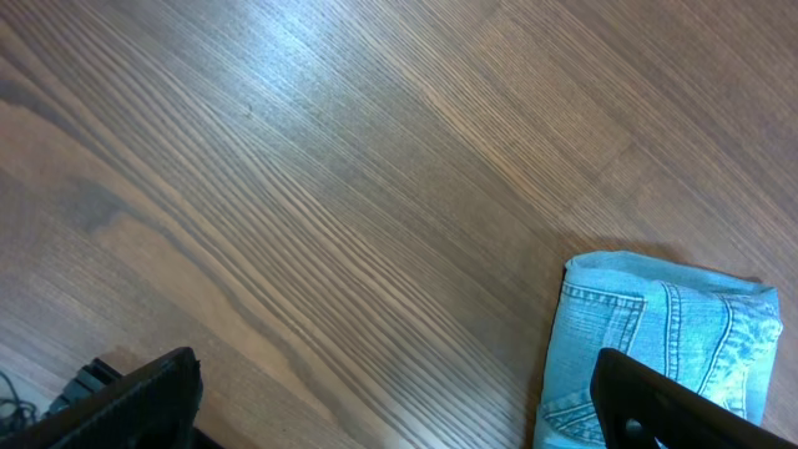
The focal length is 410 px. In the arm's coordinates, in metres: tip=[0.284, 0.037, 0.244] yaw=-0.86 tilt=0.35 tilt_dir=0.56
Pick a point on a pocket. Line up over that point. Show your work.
Pocket: at (596, 322)
Spot straight below the gripper: (382, 231)
Error right in the image ~ 0.175 m
Error up in the image ~ -0.070 m
Image right, in the arm's axes = (cos(yaw), sin(yaw)) = (cos(-0.86), sin(-0.86)) = (0.652, -0.758)
Image up, in the arm's axes = (-sin(yaw), cos(yaw)) = (0.758, 0.652)
Move = error right * image right + error up * image up = 0.175 * (0.652, -0.758) + (-0.070) * (0.758, 0.652) = (0.061, -0.178) m
Target = tip + move = (0.284, 0.037) + (0.061, -0.178) = (0.345, -0.141) m
Distance to move = sqrt(0.061**2 + (-0.178)**2) = 0.188 m
Lined up already (within 0.02 m)? 0.188 >= 0.02, so no
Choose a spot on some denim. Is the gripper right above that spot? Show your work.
Denim: at (686, 317)
Spot straight below the gripper: (382, 231)
Error right in the image ~ 0.240 m
Error up in the image ~ -0.061 m
Image right, in the arm's axes = (cos(yaw), sin(yaw)) = (cos(-0.86), sin(-0.86)) = (0.652, -0.758)
Image up, in the arm's axes = (-sin(yaw), cos(yaw)) = (0.758, 0.652)
Move = error right * image right + error up * image up = 0.240 * (0.652, -0.758) + (-0.061) * (0.758, 0.652) = (0.110, -0.222) m
Target = tip + move = (0.284, 0.037) + (0.110, -0.222) = (0.394, -0.185) m
Distance to move = sqrt(0.110**2 + (-0.222)**2) = 0.248 m
Lined up (within 0.02 m)? 0.248 >= 0.02, so no
